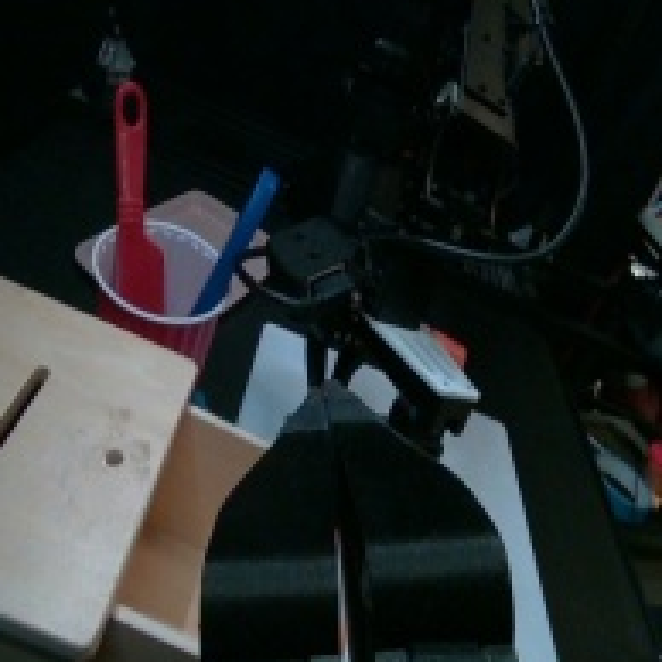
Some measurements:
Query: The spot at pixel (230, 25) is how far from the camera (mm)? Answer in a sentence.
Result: The camera sees the spot at pixel (230, 25) at a depth of 838mm.
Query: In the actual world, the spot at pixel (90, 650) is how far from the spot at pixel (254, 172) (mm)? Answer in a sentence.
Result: From the spot at pixel (90, 650) to the spot at pixel (254, 172) it is 626mm.
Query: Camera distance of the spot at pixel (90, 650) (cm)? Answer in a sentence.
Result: Seen from the camera, the spot at pixel (90, 650) lies at a depth of 19.7cm.
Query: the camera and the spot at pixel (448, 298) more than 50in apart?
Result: no
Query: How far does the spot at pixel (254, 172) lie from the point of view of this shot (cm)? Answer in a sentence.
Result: The spot at pixel (254, 172) appears at a camera distance of 76.3cm.
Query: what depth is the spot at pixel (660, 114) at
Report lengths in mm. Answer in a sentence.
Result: The spot at pixel (660, 114) is at a depth of 862mm.
